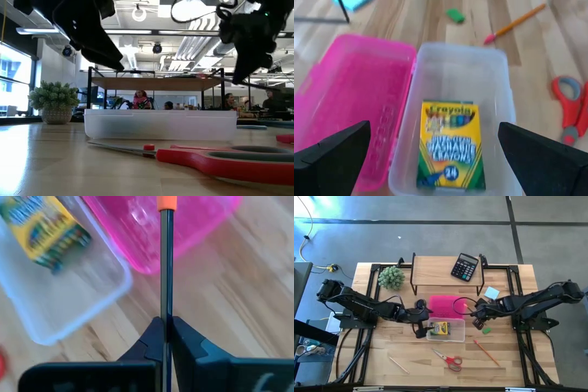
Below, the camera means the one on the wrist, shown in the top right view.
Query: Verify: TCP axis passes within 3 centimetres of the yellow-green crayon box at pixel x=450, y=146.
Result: No
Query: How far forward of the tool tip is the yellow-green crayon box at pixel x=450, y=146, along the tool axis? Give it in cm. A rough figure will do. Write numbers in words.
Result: Seven centimetres
